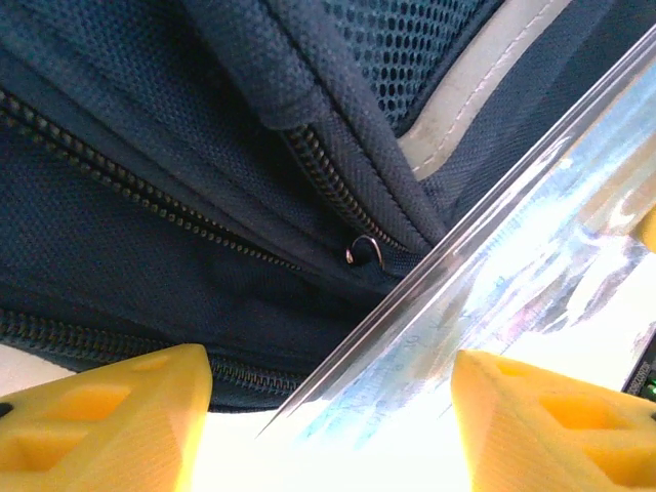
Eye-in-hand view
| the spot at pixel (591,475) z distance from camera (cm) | 5.1 |
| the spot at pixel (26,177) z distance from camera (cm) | 7.2 |
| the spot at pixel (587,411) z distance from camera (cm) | 6.9 |
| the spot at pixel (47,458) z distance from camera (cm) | 6.1 |
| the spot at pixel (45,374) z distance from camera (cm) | 8.8 |
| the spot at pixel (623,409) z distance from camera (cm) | 6.5 |
